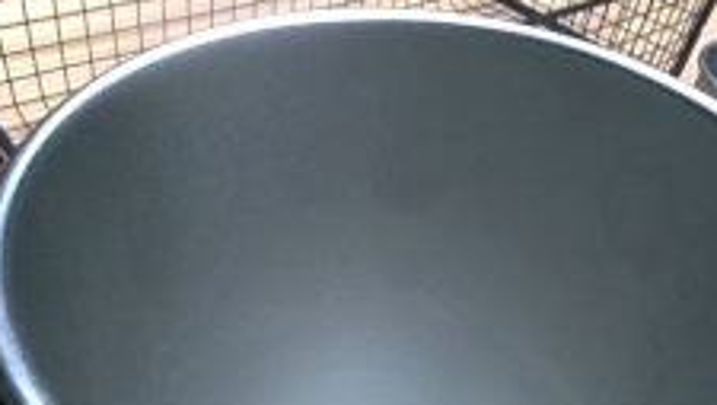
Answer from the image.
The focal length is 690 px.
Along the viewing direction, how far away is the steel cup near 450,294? Approx. 12.0 cm
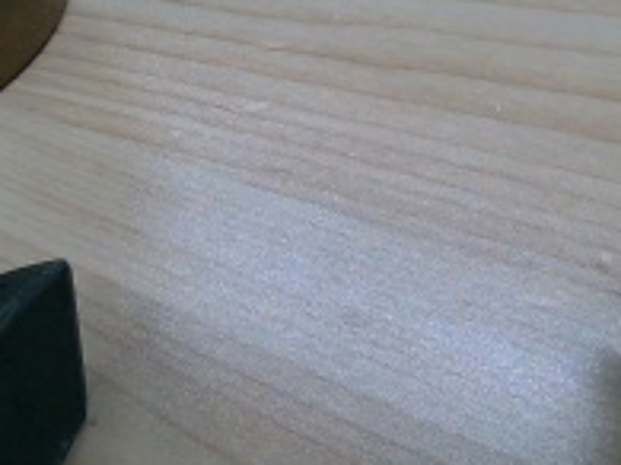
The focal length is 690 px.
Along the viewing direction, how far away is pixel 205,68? Approx. 13.2 cm
